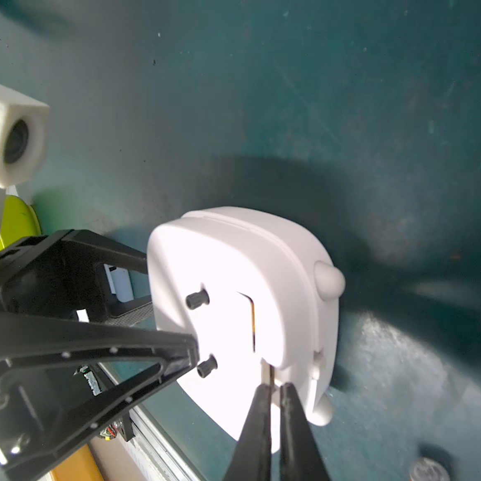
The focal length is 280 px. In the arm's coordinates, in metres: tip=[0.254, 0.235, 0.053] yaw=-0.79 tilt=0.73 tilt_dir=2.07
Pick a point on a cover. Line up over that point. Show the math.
Cover: at (229, 332)
Spot straight below the gripper: (292, 380)
Error right in the picture ≈ -0.027 m
Error up in the picture ≈ 0.011 m
Picture right, in the arm's axes = (cos(yaw), sin(yaw)) = (cos(-0.79), sin(-0.79)) = (0.704, -0.710)
Picture up, in the arm's axes = (-sin(yaw), cos(yaw)) = (0.710, 0.704)
Move = error right * picture right + error up * picture up = -0.027 * (0.704, -0.710) + 0.011 * (0.710, 0.704) = (-0.011, 0.027) m
New position = tip + move = (0.254, 0.235) + (-0.011, 0.027) = (0.243, 0.262) m
Distance to move = sqrt((-0.011)^2 + 0.027^2) = 0.029 m
Lined up already (within 0.02 m)? 0.029 >= 0.02, so no
